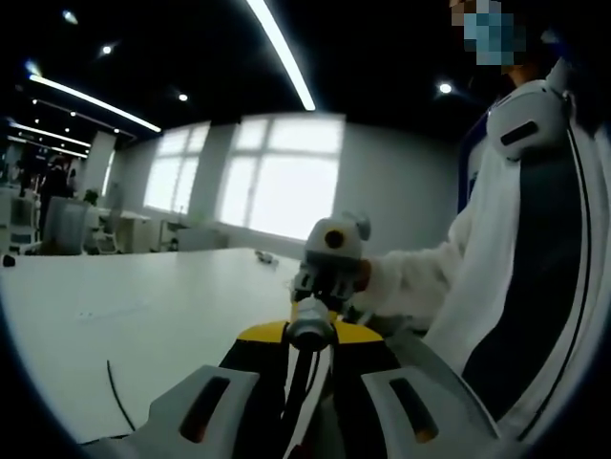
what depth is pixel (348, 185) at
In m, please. 2.38 m.
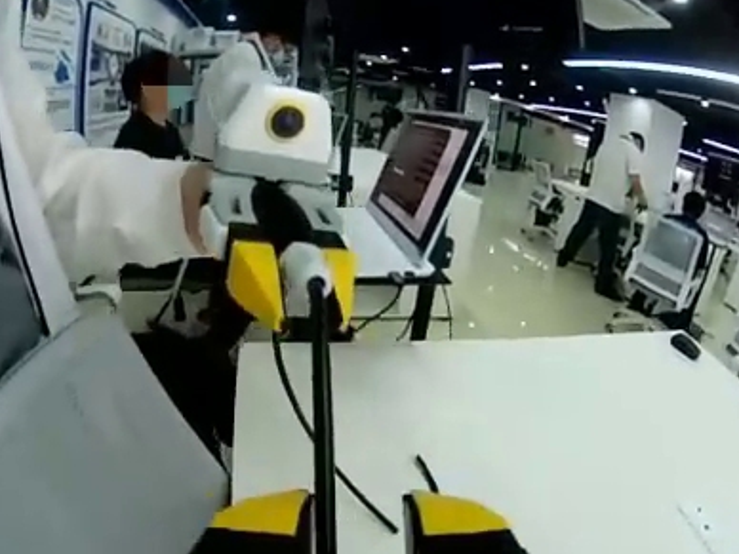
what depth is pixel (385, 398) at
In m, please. 0.55 m.
